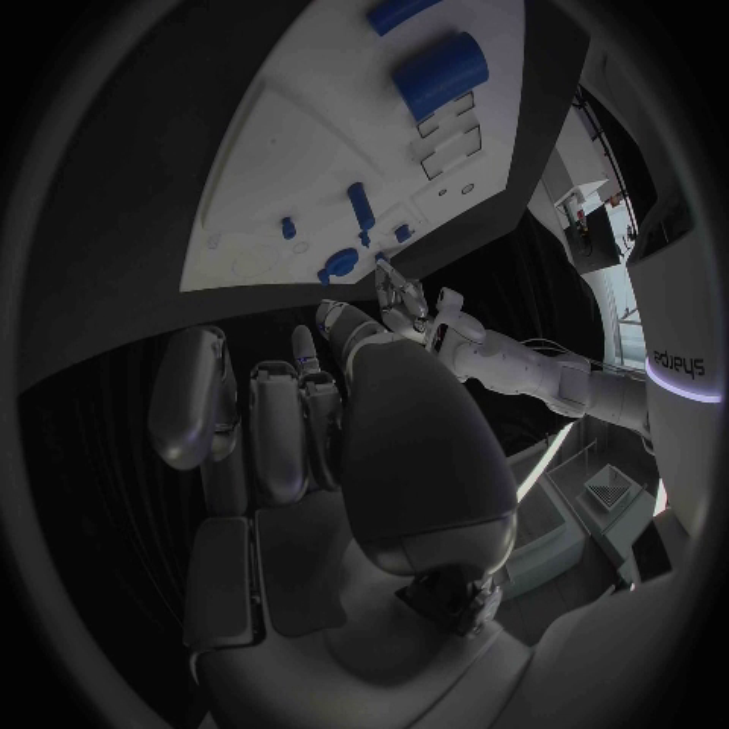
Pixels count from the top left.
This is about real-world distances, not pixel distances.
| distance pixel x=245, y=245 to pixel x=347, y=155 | 0.131 meters. |
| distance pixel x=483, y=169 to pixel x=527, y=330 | 1.432 meters. |
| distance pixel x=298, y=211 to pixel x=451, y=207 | 0.271 meters. |
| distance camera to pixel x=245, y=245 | 0.189 meters. |
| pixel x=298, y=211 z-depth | 0.169 meters. |
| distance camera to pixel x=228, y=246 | 0.176 meters. |
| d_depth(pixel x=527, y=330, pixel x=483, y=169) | 0.974 meters. |
